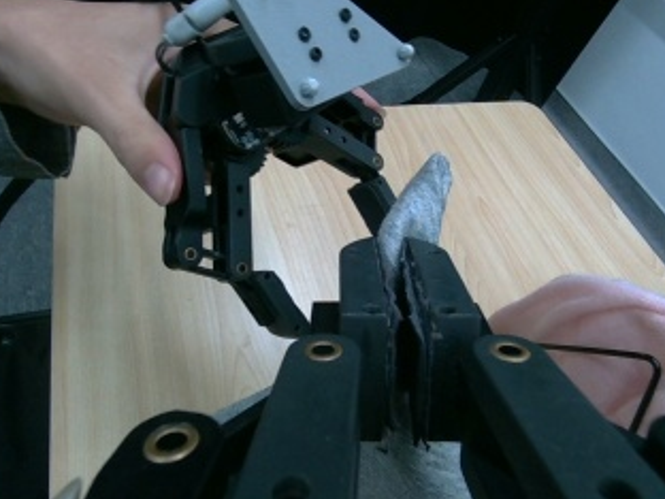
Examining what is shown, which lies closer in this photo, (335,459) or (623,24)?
(335,459)

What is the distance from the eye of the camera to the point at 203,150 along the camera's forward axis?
0.628 feet

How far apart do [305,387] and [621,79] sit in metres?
1.736

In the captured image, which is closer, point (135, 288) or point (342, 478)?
point (342, 478)

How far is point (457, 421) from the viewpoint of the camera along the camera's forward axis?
0.080 meters

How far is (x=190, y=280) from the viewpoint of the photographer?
1.280 feet

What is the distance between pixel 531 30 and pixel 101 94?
1504 millimetres

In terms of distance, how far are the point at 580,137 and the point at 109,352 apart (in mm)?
1694

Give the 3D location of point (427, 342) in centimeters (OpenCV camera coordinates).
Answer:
(1.7, 1.6, 8.0)

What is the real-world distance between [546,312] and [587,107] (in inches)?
62.53

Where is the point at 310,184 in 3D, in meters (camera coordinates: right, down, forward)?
(-0.023, -0.067, 0.477)

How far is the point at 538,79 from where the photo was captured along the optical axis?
146.2cm

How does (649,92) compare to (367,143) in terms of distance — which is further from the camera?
(649,92)

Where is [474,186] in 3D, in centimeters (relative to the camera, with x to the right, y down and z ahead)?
(16.1, -7.1, 52.0)

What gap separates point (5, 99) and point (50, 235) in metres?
0.988

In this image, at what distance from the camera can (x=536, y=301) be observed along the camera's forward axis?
28.2 cm

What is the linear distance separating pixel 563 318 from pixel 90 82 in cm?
26.0

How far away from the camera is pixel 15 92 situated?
201mm

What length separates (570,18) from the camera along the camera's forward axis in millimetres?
1356

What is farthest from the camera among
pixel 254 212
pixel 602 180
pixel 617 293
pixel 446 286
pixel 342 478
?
pixel 602 180

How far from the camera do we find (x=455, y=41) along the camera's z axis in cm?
160.3

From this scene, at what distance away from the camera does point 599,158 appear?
1540 mm

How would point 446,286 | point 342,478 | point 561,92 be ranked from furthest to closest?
point 561,92 → point 446,286 → point 342,478
